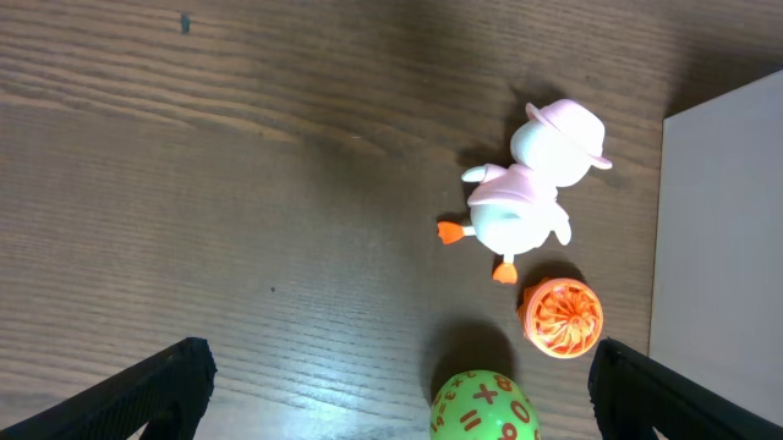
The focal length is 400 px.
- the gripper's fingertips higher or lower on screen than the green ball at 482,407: higher
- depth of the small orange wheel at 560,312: 25.7 cm
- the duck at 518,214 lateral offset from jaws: 7.3 cm to the right
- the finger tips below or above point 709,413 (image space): above
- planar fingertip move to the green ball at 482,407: 5.0 cm to the right / 11.8 cm down
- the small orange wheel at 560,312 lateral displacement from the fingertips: 10.9 cm to the right
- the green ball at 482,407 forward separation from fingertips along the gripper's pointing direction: 8.1 cm
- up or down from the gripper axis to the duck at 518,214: down
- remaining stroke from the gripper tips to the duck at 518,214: 14.1 cm
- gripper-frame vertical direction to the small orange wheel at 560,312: down
